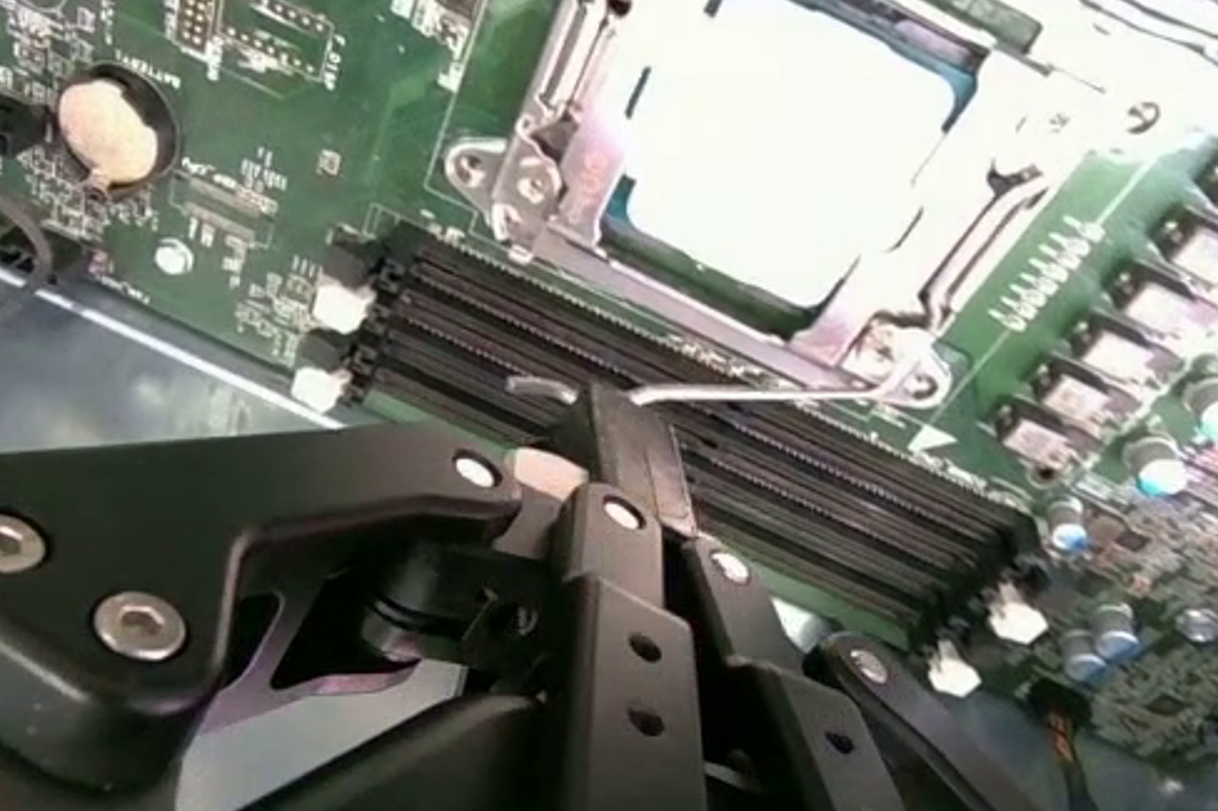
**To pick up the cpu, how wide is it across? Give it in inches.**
2 inches

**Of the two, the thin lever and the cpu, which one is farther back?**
The thin lever

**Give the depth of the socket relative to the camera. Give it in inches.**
7 inches

